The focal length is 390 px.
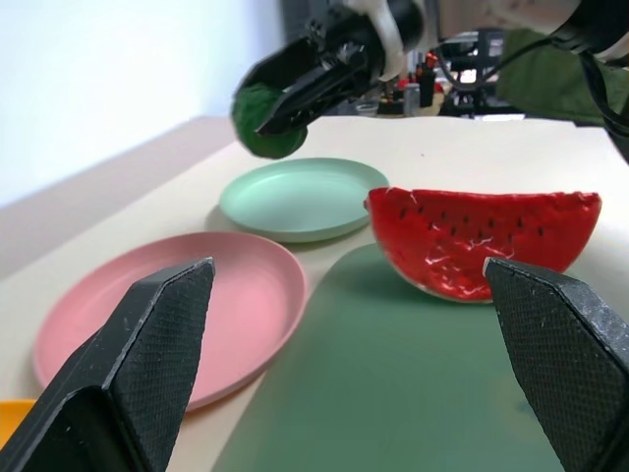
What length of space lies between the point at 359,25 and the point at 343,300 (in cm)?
19.9

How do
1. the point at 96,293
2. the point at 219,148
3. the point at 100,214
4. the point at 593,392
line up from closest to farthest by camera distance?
the point at 593,392 → the point at 96,293 → the point at 100,214 → the point at 219,148

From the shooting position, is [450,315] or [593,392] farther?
[450,315]

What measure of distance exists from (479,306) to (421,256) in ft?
0.183

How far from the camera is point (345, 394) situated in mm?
228

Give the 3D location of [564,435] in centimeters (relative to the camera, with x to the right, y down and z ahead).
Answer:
(4.6, 3.6, 7.0)

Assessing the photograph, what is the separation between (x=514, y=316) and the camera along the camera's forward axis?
0.087 m

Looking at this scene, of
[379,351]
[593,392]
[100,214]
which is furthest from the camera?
[100,214]

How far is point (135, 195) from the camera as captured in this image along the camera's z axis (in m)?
0.554

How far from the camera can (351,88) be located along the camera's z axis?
0.279 meters

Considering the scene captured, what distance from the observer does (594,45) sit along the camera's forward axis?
10.20 inches

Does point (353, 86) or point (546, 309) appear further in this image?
point (353, 86)

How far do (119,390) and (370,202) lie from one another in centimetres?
23.8

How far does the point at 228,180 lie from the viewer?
1.846ft

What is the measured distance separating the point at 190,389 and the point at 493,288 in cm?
7.5

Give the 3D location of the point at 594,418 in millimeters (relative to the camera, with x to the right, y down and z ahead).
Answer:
(46, 29, 63)

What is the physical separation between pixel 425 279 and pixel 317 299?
8.3cm

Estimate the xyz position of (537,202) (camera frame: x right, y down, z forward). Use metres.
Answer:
(0.150, -0.025, 0.260)

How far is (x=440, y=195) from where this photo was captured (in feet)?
0.888

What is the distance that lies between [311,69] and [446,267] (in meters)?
0.181

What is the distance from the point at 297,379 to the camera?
24.2 centimetres

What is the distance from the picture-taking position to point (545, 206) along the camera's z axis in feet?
0.847

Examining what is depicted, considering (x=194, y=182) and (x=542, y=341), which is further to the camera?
(x=194, y=182)
